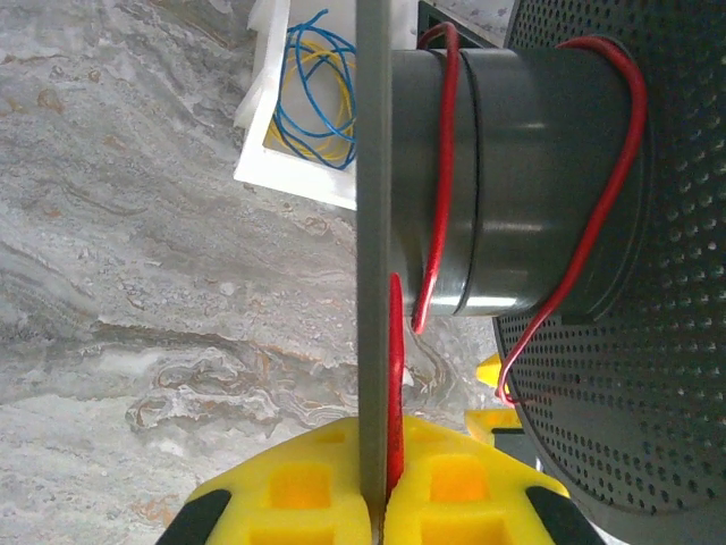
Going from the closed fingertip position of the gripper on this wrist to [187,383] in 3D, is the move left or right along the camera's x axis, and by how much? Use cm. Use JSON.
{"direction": "left", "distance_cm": 12.8}

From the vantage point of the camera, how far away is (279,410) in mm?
345

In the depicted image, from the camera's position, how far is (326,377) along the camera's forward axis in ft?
1.214

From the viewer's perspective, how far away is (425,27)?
0.373 m

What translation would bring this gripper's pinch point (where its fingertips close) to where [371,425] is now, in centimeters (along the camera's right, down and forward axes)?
(-0.1, -1.6, -3.7)

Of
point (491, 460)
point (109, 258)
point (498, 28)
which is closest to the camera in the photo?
point (491, 460)

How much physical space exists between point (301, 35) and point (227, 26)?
2.37 inches

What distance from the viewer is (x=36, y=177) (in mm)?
279

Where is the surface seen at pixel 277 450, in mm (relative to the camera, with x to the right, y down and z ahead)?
(-15, 30, 75)

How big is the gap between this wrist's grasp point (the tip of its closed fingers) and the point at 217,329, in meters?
0.260

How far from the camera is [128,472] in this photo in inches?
11.21

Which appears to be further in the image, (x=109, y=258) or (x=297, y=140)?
(x=297, y=140)

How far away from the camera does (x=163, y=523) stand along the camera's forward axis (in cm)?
29.2

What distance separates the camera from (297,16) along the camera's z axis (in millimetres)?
372

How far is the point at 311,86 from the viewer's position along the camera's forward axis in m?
0.393

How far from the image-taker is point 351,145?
0.402 metres

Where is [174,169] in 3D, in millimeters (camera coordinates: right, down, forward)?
(-143, -76, 326)

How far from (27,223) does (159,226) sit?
7.6 cm

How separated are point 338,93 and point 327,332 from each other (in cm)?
21.6

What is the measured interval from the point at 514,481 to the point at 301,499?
0.034m

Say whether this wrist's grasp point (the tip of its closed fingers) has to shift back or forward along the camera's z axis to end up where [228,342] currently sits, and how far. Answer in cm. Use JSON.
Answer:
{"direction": "forward", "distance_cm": 23.8}

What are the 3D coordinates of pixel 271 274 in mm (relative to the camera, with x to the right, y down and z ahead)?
(-77, 1, 356)

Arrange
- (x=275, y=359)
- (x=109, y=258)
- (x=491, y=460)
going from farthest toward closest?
1. (x=275, y=359)
2. (x=109, y=258)
3. (x=491, y=460)

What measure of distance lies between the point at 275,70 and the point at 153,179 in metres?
0.116

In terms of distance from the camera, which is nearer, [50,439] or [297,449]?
[297,449]

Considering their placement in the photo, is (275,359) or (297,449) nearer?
(297,449)

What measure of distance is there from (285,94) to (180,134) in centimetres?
9.6
